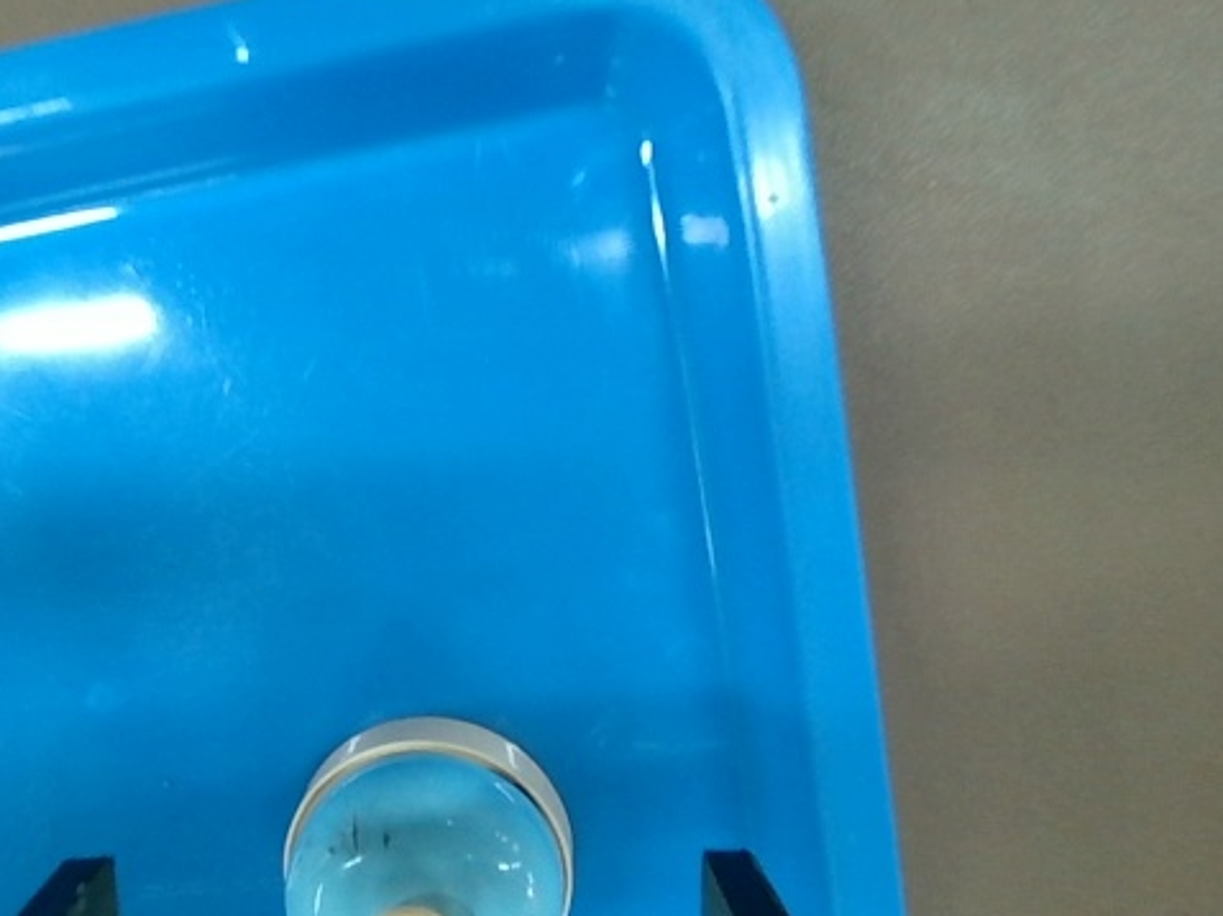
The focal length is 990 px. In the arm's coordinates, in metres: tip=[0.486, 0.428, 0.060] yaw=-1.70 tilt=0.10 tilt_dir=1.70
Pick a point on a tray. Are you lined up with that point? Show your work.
Tray: pixel (170, 402)
Spot straight below the gripper: (440, 770)
Error right in the picture ≈ -0.061 m
Error up in the picture ≈ 0.076 m
Picture right, in the arm's axes = (cos(yaw), sin(yaw)) = (cos(-1.70), sin(-1.70)) = (-0.129, -0.992)
Picture up, in the arm's axes = (-sin(yaw), cos(yaw)) = (0.992, -0.129)
Move = error right * picture right + error up * picture up = -0.061 * (-0.129, -0.992) + 0.076 * (0.992, -0.129) = (0.083, 0.051) m
New position = tip + move = (0.486, 0.428) + (0.083, 0.051) = (0.569, 0.479) m
Length of the move = sqrt(0.083^2 + 0.051^2) = 0.097 m
Lined up (within 0.02 m)? 0.097 >= 0.02, so no
